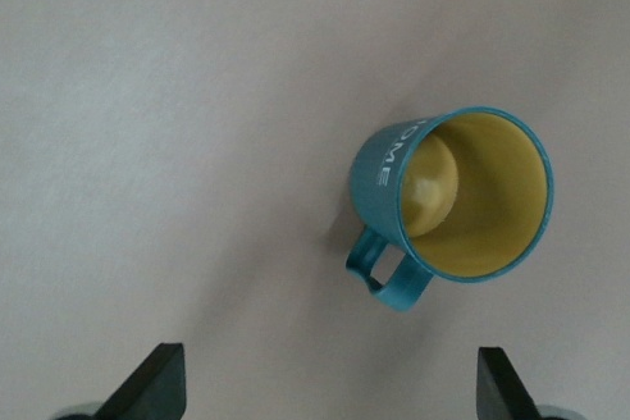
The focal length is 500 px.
The cup at (452, 188) lies to the gripper's right.
The gripper's vertical error to the cup at (452, 188), expressed in its own frame, is 3cm up.
To be level with the cup at (452, 188), the gripper must still advance 17cm.
